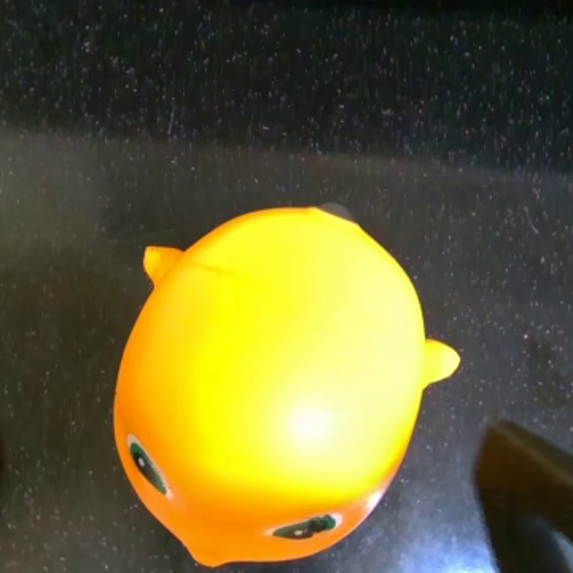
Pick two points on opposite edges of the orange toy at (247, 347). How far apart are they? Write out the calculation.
Physical span: about 5.7 cm
Endpoints: (184, 250), (361, 521)
Apparent span = sqrt((361 - 184)^2 + (521 - 250)^2) = 324 px
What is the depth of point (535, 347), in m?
0.209
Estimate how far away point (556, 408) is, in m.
0.202
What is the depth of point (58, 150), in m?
0.256
